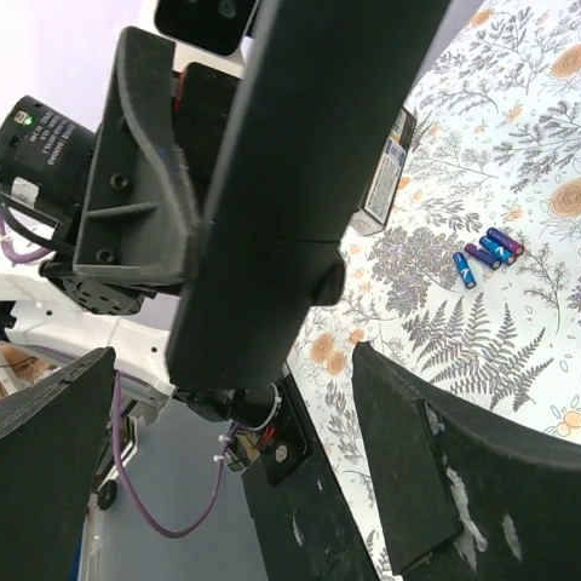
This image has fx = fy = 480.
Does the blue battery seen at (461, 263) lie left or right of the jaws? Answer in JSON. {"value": "right"}
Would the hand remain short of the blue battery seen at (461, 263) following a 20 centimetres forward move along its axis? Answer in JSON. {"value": true}
